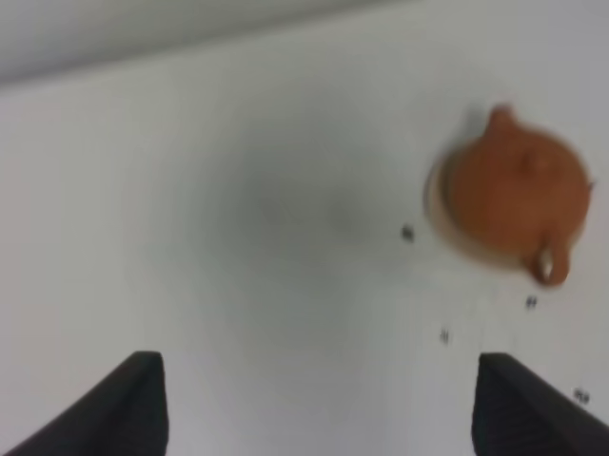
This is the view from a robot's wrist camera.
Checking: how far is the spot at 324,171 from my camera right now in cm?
Depth: 43.1 centimetres.
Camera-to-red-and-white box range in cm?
I can't answer that: there isn't a red-and-white box in the photo.
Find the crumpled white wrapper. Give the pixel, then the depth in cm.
I don't see the crumpled white wrapper anywhere in the frame.
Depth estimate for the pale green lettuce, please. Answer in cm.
I can't answer that: there isn't a pale green lettuce in the photo.
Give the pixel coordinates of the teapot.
518,190
